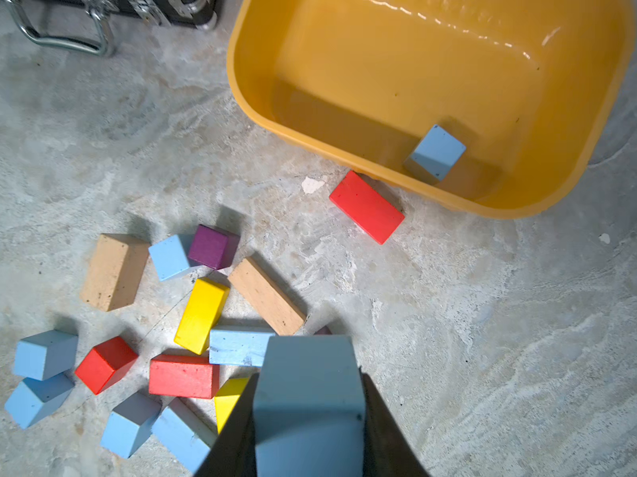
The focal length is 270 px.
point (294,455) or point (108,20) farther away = point (108,20)
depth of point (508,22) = 22.1 cm
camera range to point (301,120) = 24.4 cm
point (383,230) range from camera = 22.8 cm
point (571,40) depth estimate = 20.3 cm
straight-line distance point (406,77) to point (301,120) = 9.8 cm
